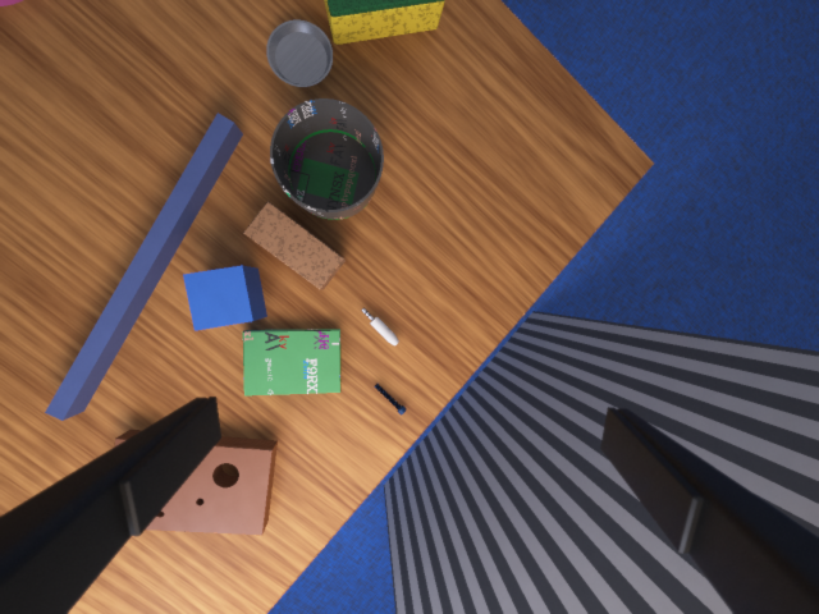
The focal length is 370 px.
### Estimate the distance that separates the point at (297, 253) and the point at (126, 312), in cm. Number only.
14.1

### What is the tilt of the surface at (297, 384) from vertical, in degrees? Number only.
90

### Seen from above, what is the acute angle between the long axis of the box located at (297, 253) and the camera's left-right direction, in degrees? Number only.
37

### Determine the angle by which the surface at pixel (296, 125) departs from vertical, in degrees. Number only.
4

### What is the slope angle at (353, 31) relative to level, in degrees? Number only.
90

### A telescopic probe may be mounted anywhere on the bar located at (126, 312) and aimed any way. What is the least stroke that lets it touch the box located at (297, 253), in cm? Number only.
4.9

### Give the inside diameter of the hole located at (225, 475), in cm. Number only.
2.1

